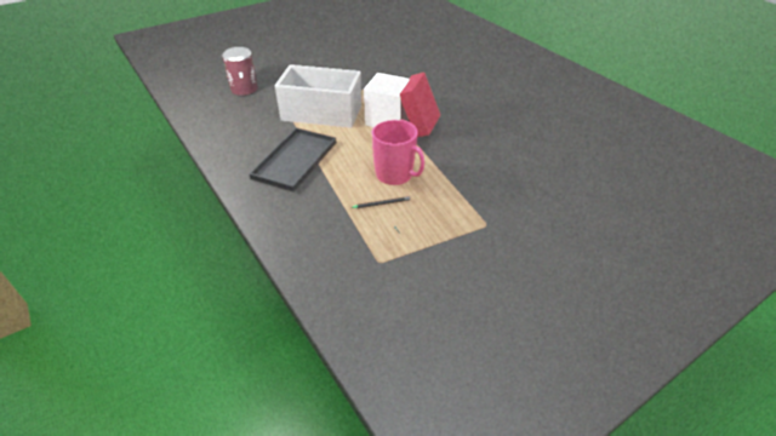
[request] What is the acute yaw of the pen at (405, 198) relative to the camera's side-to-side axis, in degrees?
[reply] 13°
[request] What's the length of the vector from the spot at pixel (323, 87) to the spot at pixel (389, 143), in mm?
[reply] 320 millimetres
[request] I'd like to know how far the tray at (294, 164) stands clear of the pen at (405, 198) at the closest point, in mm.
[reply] 135 millimetres
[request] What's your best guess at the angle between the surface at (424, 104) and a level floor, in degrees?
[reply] 66°
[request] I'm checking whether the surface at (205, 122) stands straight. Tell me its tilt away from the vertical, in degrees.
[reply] 90°
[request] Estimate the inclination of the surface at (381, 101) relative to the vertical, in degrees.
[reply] 0°
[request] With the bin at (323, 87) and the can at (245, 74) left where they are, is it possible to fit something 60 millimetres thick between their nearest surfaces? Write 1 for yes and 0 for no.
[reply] 1
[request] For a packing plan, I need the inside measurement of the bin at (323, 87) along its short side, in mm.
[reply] 101 millimetres
